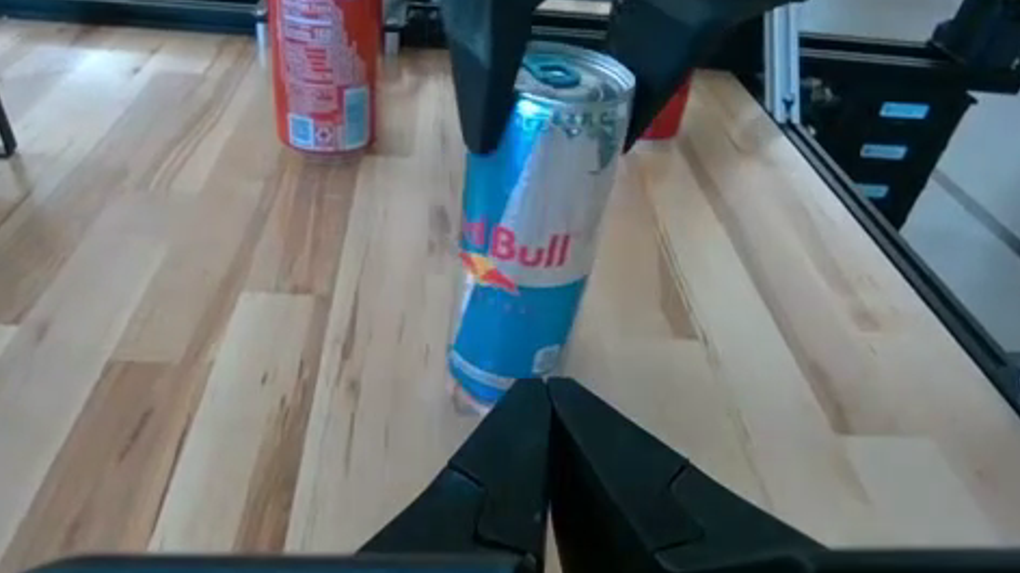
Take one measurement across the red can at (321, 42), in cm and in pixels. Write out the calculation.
True size ≈ 6.0 cm
Edges: (273, 42), (379, 42)
Apparent size = 379 − 273 = 106 px
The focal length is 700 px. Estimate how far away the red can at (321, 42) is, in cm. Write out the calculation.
Distance from the camera = focal length × true size ÷ apparent size = 700 × 6.0 ÷ 106 = 39.6 cm
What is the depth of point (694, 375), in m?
0.319
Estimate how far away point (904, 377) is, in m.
0.331
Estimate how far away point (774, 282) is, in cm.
38.3
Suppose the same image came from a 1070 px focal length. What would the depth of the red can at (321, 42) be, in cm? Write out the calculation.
Distance from the camera = focal length × true size ÷ apparent size = 1070 × 6.0 ÷ 106 = 60.6 cm
